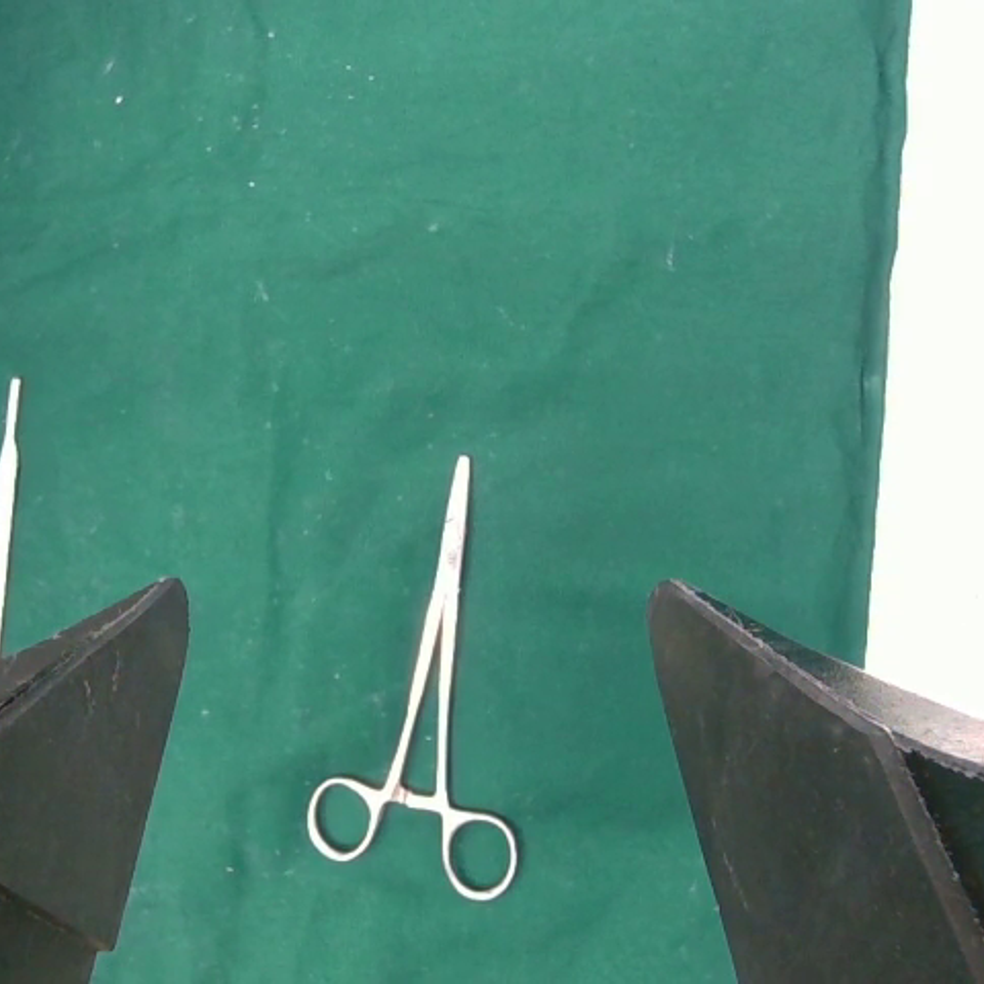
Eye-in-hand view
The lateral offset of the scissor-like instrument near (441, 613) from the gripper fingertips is 0.7 centimeters to the right.
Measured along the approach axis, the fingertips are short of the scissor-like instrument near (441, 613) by 5.6 centimeters.
